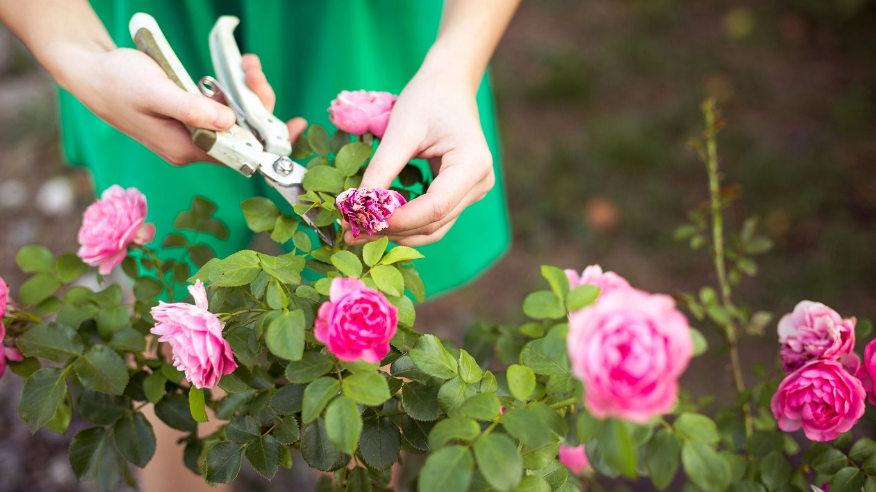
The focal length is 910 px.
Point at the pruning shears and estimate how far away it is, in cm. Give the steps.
Position in the image: (248, 109)
Opposite edges: (141, 12), (334, 243)
Apparent span = sqrt((334 - 141)**2 + (243 - 12)**2) = 301 px
Real span ~ 19.5 cm
Depth = focal length * real span / apparent span = 910 * 19.5 / 301 = 59.0 cm
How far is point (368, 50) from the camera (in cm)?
75.4
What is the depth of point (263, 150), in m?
0.595
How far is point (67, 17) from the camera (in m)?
0.621
